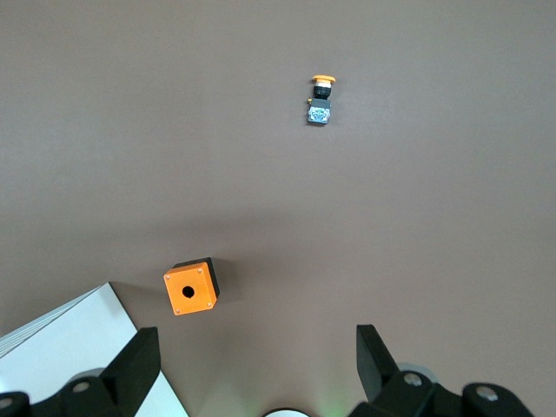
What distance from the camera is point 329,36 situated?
0.569 meters

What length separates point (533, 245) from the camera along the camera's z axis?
0.614 metres

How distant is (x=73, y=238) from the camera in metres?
0.646

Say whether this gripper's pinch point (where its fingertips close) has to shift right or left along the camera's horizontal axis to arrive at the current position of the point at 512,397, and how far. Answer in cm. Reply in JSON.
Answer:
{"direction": "right", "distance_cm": 7.7}

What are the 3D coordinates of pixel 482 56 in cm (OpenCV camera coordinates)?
(34.3, -25.9, 56.4)

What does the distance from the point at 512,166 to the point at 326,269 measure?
0.380 m

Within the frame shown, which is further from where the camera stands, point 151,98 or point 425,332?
point 425,332

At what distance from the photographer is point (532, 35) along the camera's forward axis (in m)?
0.556

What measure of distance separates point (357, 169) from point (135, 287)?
0.482 metres

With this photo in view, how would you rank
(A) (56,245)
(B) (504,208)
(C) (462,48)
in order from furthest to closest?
(A) (56,245) > (B) (504,208) > (C) (462,48)

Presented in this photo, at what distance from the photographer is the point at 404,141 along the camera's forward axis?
1.944 feet

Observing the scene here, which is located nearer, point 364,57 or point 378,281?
point 364,57

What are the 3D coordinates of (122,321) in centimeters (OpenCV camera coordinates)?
(-30.2, 21.4, 64.2)

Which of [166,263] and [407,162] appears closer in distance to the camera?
[407,162]

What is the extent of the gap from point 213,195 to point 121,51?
0.982 feet

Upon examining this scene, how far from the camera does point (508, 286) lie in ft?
2.061

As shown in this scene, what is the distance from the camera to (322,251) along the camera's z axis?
631 millimetres

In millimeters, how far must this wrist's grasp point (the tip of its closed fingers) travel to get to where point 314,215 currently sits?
466

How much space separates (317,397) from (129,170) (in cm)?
58.3

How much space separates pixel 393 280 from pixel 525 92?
0.398 m

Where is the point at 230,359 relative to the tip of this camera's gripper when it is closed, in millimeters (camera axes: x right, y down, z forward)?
(-89, 242, 512)

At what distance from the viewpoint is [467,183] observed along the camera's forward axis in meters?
0.600

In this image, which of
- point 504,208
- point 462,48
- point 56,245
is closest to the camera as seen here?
point 462,48

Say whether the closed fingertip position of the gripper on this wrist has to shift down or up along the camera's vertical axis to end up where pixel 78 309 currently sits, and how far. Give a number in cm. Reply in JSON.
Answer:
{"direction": "down", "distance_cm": 10.4}

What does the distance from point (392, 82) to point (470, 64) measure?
0.439 ft

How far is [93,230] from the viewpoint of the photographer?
64.2 centimetres

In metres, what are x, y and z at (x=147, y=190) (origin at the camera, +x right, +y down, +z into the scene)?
(-0.248, -0.036, 0.625)
